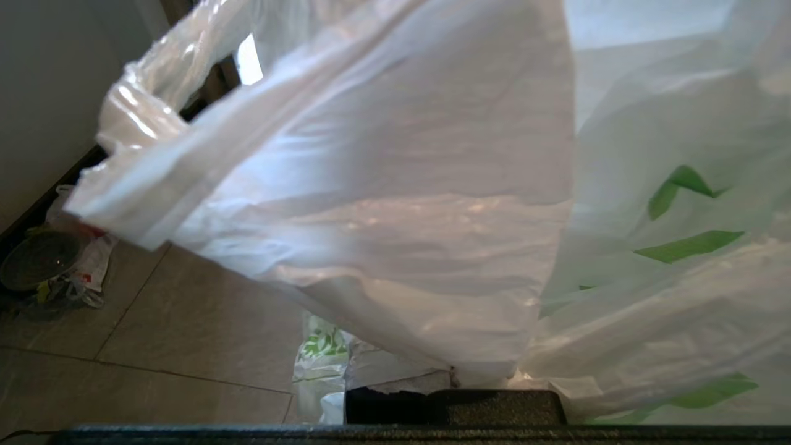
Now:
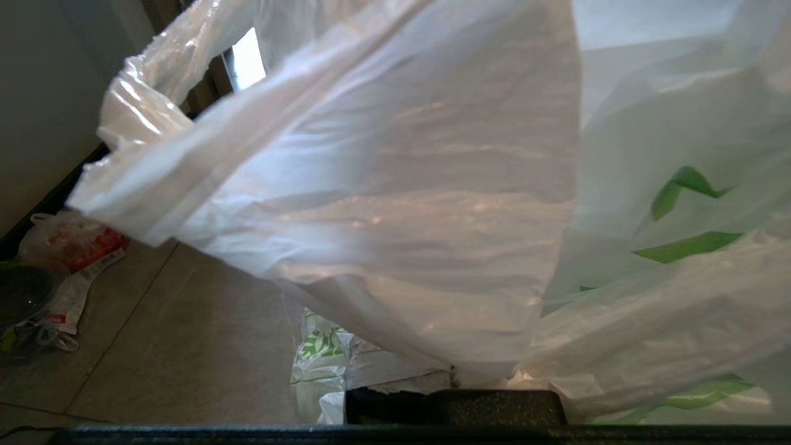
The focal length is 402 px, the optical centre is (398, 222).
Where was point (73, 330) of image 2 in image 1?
[98, 288]
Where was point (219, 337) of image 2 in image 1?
[233, 295]
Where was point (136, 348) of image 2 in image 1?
[157, 305]
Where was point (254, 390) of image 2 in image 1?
[266, 340]
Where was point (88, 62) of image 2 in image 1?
[105, 48]
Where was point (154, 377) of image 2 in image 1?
[174, 329]
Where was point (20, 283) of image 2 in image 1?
[49, 245]
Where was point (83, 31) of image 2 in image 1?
[102, 18]
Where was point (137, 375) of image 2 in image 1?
[158, 327]
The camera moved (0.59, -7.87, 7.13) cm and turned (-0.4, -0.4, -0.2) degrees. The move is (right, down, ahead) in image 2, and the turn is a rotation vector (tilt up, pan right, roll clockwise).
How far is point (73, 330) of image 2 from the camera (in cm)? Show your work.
Same point in image 1: (98, 288)
Lens distortion: small
With the camera's turn undone = (98, 288) rotated by (0.4, 0.4, 0.2) degrees = (102, 284)
Parallax in y = 284 − 330 = -46 px
Pixels from centre = 284 − 222 = 62 px
Depth = (focal length × move down − pixels from centre × move ahead) / parallax = (402 × (-7.87) − 62 × 7.13) / (-46) = (-3163.74 − 442.06) / (-46) = -3605.8 / (-46) = 78.4 cm
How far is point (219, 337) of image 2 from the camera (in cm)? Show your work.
Same point in image 1: (233, 295)
Lens distortion: small
With the camera's turn undone = (233, 295) rotated by (0.4, 0.4, 0.2) degrees = (236, 291)
Parallax in y = 291 − 337 = -46 px
Pixels from centre = 291 − 222 = 69 px
Depth = (focal length × move down − pixels from centre × move ahead) / parallax = (402 × (-7.87) − 69 × 7.13) / (-46) = (-3163.74 − 491.97) / (-46) = -3655.71 / (-46) = 79.5 cm
